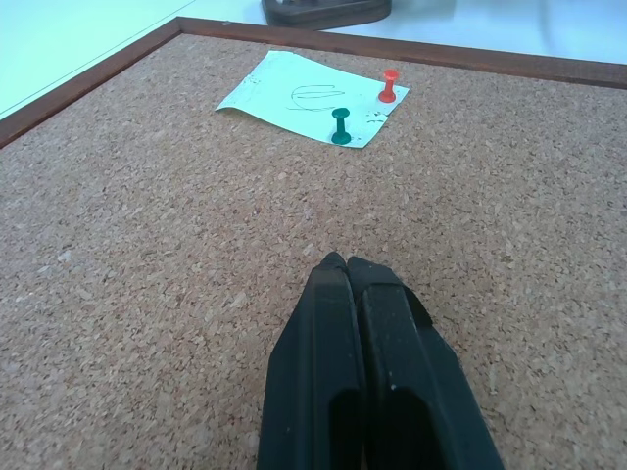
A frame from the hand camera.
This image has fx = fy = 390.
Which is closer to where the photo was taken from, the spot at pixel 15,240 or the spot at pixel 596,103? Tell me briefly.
Pretty sure it's the spot at pixel 15,240.

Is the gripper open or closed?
Closed, fingertips together.

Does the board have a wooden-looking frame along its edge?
Yes, a brown one.

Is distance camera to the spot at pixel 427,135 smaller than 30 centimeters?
Yep.

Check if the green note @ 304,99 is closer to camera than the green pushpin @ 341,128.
Nope.

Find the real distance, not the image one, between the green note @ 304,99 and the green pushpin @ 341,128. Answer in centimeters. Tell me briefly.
About 3.5 centimeters.

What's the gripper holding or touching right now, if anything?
The gripper isn't holding anything.

